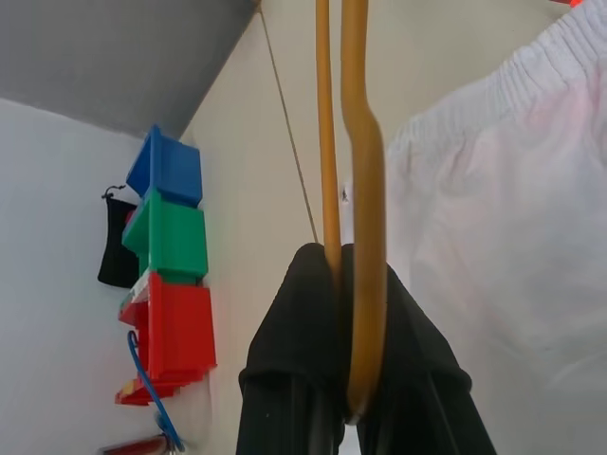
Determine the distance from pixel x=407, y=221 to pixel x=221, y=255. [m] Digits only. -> 0.312
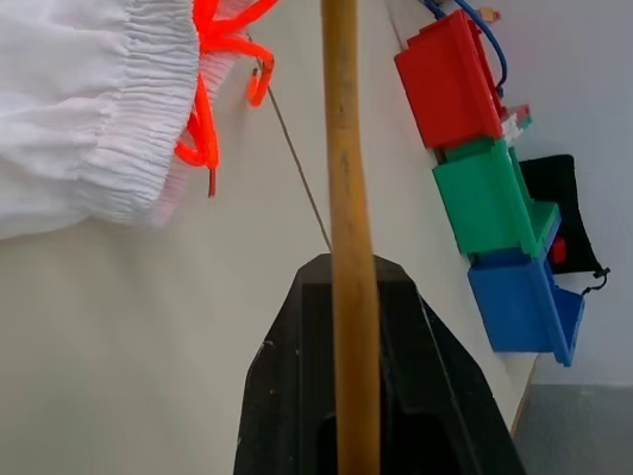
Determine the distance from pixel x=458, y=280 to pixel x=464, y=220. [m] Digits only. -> 0.065
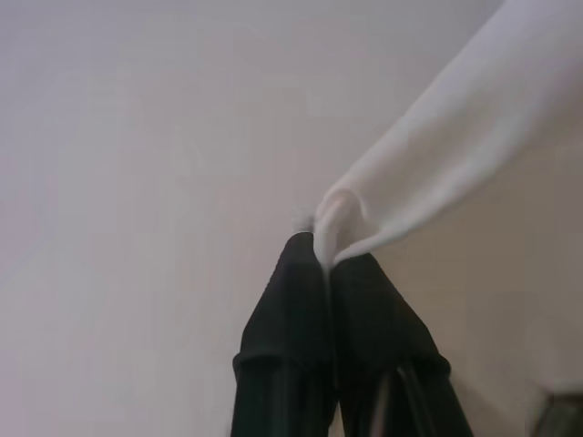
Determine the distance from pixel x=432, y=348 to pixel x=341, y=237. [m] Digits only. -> 0.030
